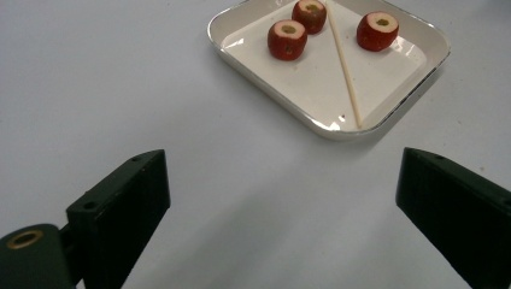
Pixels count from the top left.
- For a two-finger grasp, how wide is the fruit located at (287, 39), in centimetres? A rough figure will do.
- 3 cm.
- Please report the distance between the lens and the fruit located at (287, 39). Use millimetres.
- 190 mm.
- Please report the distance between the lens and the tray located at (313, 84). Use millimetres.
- 194 mm.
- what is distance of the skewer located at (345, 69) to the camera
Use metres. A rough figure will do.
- 0.20 m.
